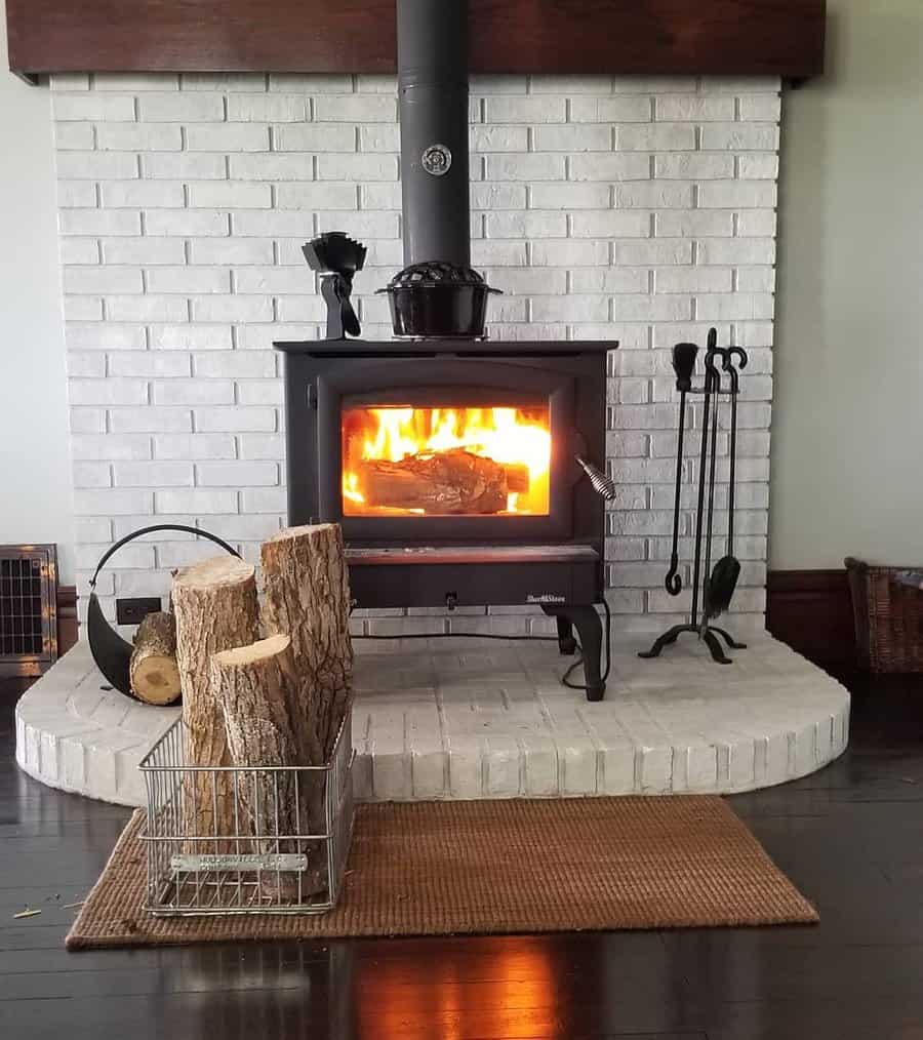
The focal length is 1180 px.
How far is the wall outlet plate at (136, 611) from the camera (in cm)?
282.0
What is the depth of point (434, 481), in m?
2.738
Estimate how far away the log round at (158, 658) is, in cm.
264.8
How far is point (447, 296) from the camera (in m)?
2.717
